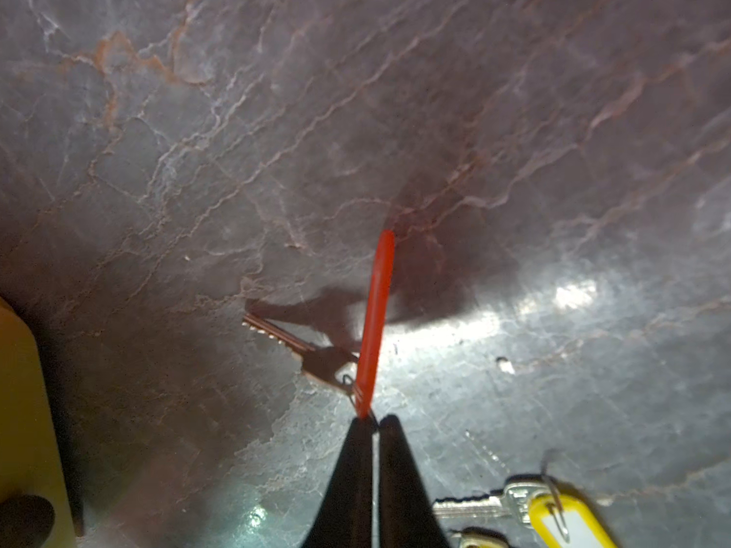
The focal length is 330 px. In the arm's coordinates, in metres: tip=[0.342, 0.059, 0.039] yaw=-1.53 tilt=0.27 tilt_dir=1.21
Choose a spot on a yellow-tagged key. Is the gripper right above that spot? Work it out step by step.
Yellow-tagged key: pixel (567, 526)
Where the gripper would land: (393, 367)
Offset right in the picture ≈ 0.069 m
Offset up in the picture ≈ -0.056 m
Picture right, in the arm's axes = (cos(yaw), sin(yaw)) = (cos(-1.53), sin(-1.53)) = (0.041, -0.999)
Picture up, in the arm's axes = (-sin(yaw), cos(yaw)) = (0.999, 0.041)
Move = offset right * picture right + offset up * picture up = 0.069 * (0.041, -0.999) + (-0.056) * (0.999, 0.041) = (-0.053, -0.071) m
Target = tip + move = (0.342, 0.059) + (-0.053, -0.071) = (0.289, -0.012) m
Distance to move = sqrt((-0.053)^2 + (-0.071)^2) = 0.089 m
Lined up (within 0.02 m)? 0.089 >= 0.02, so no
